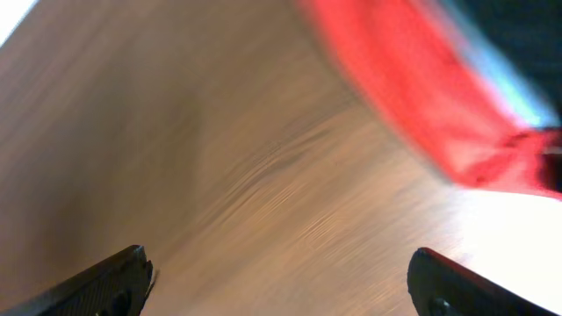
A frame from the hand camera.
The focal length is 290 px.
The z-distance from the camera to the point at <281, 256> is 340mm.
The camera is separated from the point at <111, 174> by 386mm.
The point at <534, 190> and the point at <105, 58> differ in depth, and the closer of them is the point at <534, 190>.
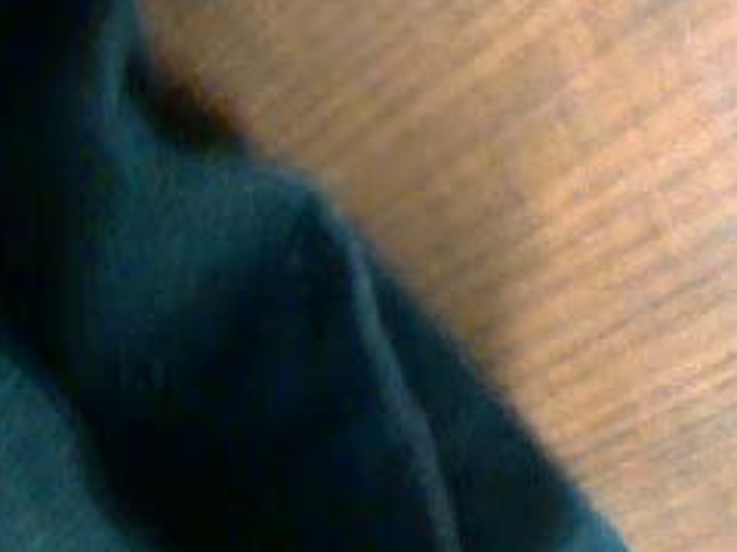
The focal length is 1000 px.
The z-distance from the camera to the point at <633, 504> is 83mm.
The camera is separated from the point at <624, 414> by 80mm.
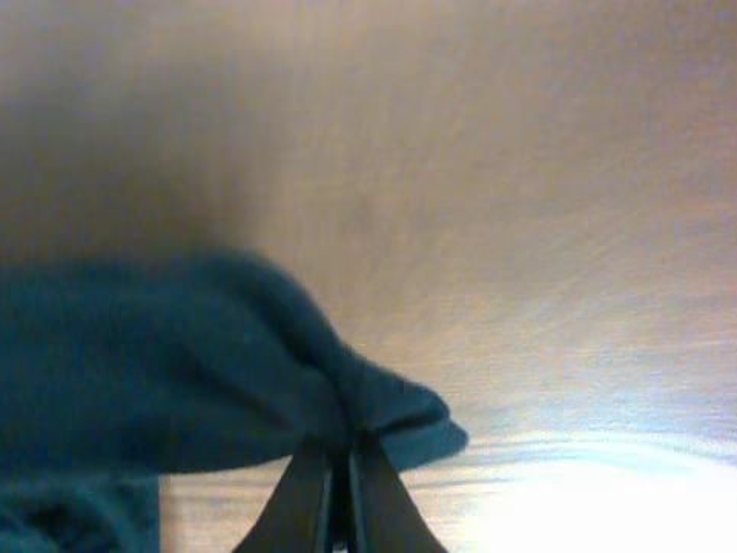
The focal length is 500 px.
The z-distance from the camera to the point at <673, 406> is 272mm.
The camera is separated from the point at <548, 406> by 277mm.
